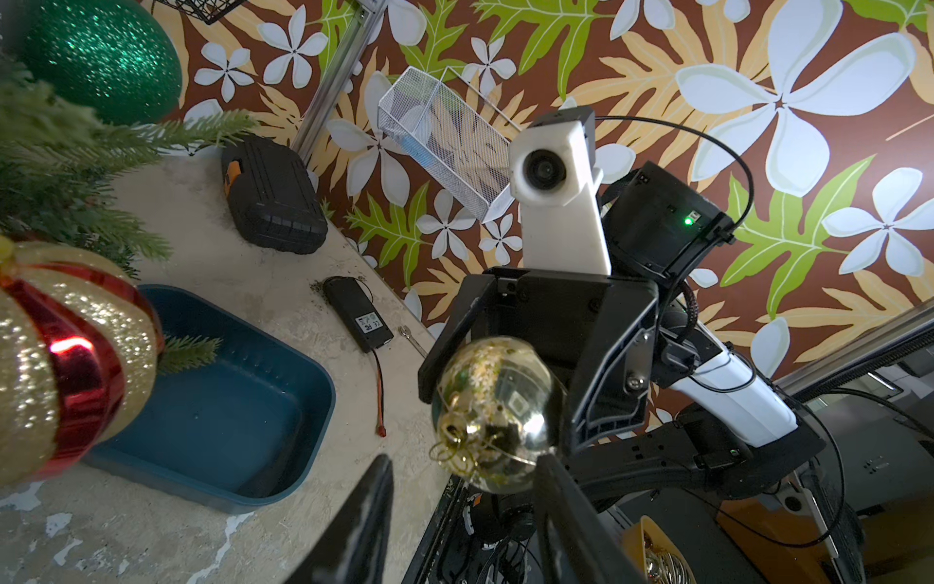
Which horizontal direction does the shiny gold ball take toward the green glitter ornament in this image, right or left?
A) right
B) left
B

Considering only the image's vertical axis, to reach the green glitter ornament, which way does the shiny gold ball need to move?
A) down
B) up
B

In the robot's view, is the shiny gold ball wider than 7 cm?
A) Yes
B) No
B

